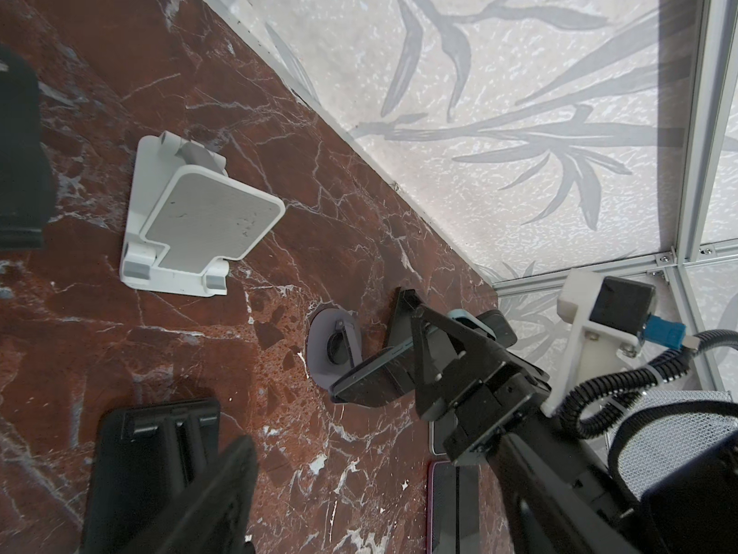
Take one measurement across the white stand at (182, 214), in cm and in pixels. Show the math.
Actual size ≈ 10.2 cm
Endpoints: (129, 207), (271, 227)
Apparent size = √((271 − 129)² + (227 − 207)²) = 143 px
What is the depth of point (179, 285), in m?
0.230
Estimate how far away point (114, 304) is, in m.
0.205
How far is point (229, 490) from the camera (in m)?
0.078
